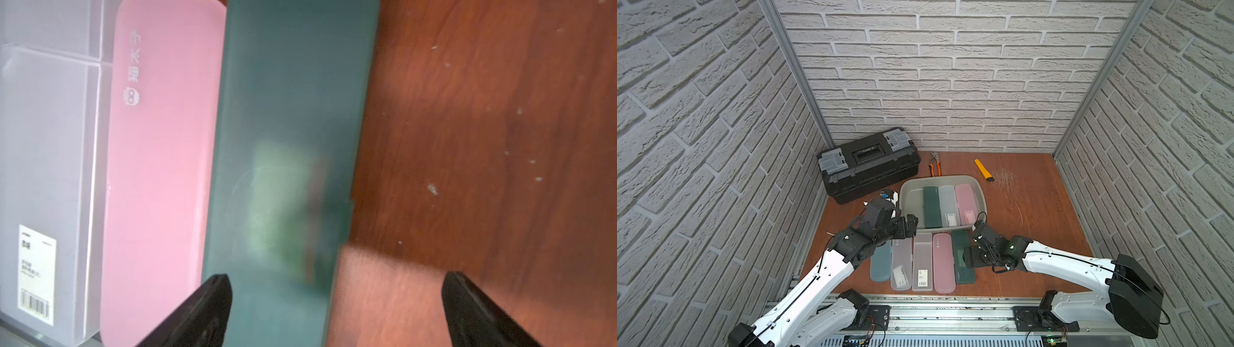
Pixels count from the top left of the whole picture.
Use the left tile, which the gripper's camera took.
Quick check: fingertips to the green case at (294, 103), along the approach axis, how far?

About 46mm along the axis.

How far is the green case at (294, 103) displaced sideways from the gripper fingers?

22mm left to line up with the green case at (294, 103).

